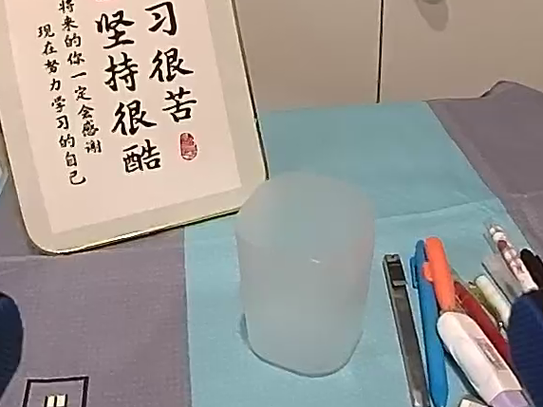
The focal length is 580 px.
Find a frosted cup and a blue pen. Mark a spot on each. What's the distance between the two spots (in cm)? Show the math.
Frosted cup: at (308, 227), depth ≈ 31.7 cm
Blue pen: at (419, 261), depth ≈ 38.4 cm
Offset across the image ≈ 8.9 cm
Depth offset = 38.4 − 31.7 = 6.7 cm
Straight-line distance = √(offset across the image² + depth offset²) = √(8.9² + 6.7²) = 11.1 cm
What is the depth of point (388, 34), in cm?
76.7
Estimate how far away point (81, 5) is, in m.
0.406
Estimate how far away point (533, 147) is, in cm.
51.4
